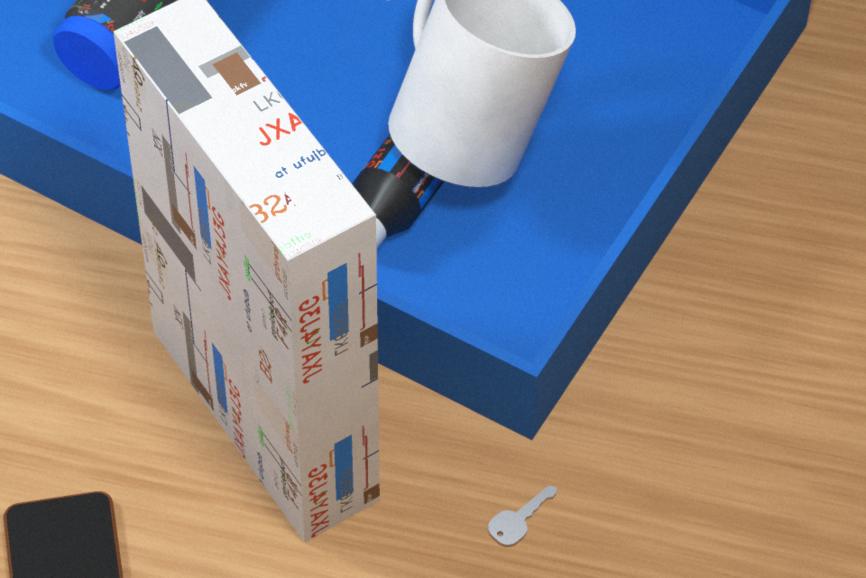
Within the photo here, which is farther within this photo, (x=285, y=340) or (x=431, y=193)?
(x=431, y=193)

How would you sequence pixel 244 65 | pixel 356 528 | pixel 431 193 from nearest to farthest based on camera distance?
pixel 244 65 → pixel 356 528 → pixel 431 193

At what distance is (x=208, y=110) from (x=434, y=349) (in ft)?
0.94

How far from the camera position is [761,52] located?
185.7 cm

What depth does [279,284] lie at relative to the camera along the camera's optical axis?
149.1 cm

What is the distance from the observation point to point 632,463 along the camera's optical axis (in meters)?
1.74

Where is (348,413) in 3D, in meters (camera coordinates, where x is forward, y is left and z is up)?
(1.618, 0.050, -0.073)

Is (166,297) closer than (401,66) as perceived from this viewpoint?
Yes

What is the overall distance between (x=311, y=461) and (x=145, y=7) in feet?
1.30

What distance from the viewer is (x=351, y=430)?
5.365ft

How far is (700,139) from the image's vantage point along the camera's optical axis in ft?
5.92

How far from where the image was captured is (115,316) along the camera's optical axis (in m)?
1.80

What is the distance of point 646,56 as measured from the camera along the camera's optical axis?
1.93m

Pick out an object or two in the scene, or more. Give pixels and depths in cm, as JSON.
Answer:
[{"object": "jar", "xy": [96, 38], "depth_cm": 185.0}, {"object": "key", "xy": [516, 521], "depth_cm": 171.4}]

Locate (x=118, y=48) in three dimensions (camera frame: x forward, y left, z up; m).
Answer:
(1.550, 0.178, 0.136)

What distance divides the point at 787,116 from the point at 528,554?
0.39 meters

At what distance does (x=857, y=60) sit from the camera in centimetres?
193.1

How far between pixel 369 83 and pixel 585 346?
270mm
